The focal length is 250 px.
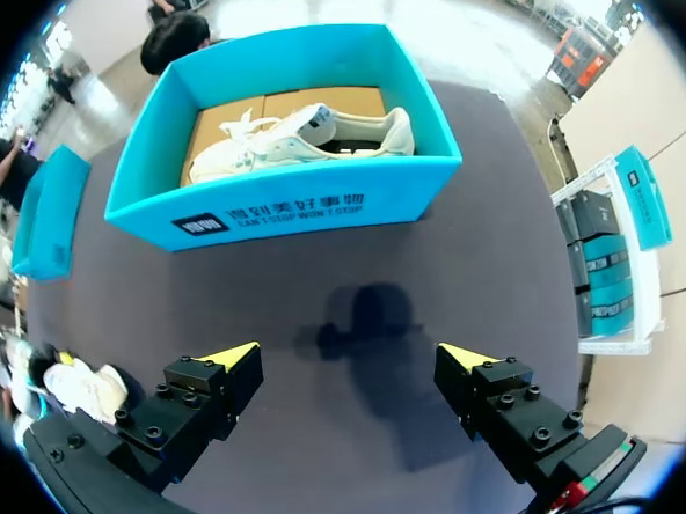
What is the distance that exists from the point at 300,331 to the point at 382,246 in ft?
0.490

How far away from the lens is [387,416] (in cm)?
26.0

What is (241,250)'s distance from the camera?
1.006 ft

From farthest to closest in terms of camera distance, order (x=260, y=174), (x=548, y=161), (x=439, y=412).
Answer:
(x=548, y=161) → (x=439, y=412) → (x=260, y=174)

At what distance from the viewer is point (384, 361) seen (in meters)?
0.278

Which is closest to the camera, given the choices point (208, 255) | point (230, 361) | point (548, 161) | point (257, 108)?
point (230, 361)

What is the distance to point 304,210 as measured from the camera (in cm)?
24.7

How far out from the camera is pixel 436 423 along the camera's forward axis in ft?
0.841

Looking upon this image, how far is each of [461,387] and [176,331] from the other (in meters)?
0.354

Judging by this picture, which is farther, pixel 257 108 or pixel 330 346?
pixel 257 108

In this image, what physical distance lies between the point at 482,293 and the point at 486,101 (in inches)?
16.81

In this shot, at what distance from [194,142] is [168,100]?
0.101m

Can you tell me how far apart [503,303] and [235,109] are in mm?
550

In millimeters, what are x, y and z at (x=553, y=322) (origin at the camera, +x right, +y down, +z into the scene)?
(353, 110, 285)

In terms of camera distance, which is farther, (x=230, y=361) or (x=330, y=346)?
(x=330, y=346)

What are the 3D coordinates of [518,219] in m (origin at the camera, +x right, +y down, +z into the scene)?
(0.290, -0.063, 0.325)

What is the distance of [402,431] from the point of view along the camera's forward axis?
25.5cm

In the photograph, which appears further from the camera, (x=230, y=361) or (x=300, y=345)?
(x=300, y=345)

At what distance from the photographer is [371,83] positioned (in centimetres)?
36.4

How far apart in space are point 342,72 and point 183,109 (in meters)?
0.290

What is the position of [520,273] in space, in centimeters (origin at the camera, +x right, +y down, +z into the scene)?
(27.4, 2.5, 30.4)

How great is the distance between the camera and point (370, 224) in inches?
12.18

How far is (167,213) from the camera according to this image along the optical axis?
19.6 centimetres
